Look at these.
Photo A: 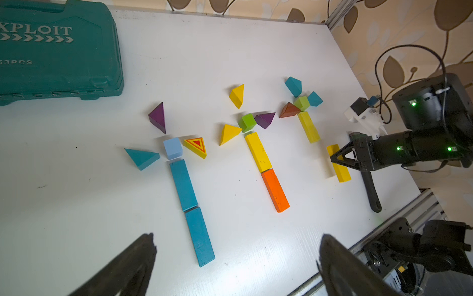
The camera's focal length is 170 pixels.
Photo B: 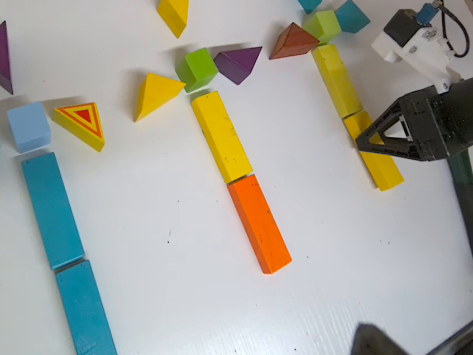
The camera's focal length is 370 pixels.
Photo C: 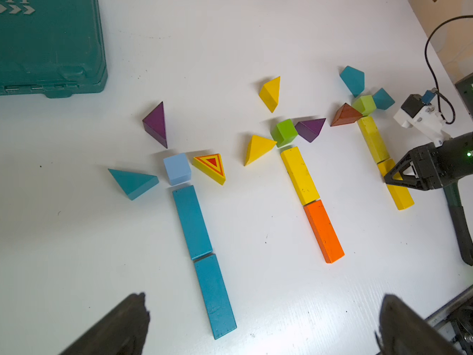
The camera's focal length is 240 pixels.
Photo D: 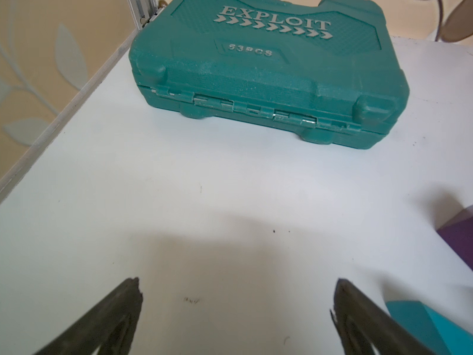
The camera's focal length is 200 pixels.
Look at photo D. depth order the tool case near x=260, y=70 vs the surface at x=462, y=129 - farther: surface at x=462, y=129
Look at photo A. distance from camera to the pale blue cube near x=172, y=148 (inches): 12.8
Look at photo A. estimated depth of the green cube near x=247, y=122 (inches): 15.7
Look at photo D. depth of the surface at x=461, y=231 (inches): 5.5
